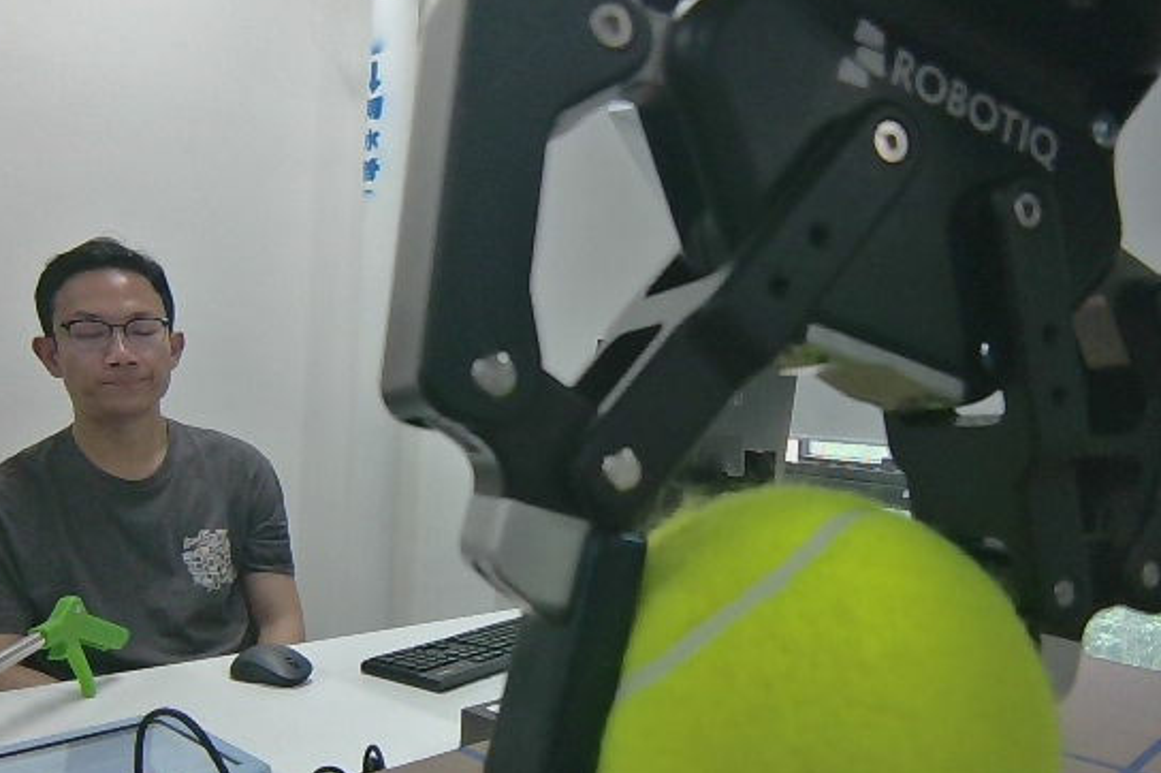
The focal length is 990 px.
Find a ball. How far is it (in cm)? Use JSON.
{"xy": [816, 752], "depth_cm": 11.6}
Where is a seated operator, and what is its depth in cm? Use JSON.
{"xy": [133, 490], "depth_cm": 149.7}
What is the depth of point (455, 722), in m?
1.15
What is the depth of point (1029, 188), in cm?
15.2
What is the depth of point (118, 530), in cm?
147.2
